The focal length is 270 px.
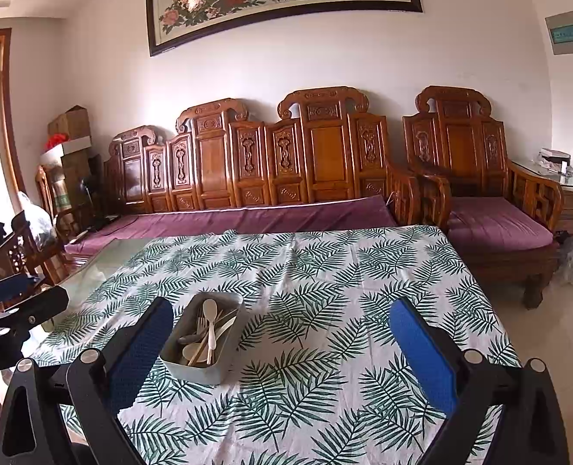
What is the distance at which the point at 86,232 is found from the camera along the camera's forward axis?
1509 mm

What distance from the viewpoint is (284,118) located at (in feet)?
4.755

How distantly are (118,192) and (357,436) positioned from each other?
2.185 meters

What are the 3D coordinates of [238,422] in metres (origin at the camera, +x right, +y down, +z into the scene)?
(-0.072, 0.295, 0.332)

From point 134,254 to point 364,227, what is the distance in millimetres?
956

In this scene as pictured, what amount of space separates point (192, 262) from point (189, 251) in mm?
89

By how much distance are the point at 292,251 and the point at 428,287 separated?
1.336 feet

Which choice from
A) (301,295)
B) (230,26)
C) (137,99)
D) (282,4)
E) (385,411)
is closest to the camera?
(385,411)

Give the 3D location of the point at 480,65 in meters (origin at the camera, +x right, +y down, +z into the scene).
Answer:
(1.221, -1.031, 1.080)

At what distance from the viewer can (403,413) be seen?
0.307 metres

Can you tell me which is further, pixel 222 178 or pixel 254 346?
pixel 222 178

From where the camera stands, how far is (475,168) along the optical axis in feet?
4.099

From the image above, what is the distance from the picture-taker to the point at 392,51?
1.198 meters

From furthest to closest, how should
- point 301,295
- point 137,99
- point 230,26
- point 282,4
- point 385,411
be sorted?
point 137,99
point 230,26
point 282,4
point 301,295
point 385,411

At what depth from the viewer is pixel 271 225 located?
1.270 metres

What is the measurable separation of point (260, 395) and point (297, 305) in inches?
9.34

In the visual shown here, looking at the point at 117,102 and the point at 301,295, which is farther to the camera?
the point at 117,102

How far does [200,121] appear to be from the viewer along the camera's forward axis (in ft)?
5.053

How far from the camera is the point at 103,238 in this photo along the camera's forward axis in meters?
1.387

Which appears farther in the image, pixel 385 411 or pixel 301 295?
pixel 301 295

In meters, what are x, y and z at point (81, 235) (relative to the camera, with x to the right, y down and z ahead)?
(-1.423, 0.033, 1.458)

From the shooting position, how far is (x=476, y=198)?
1224 millimetres

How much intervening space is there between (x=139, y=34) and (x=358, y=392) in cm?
234.5
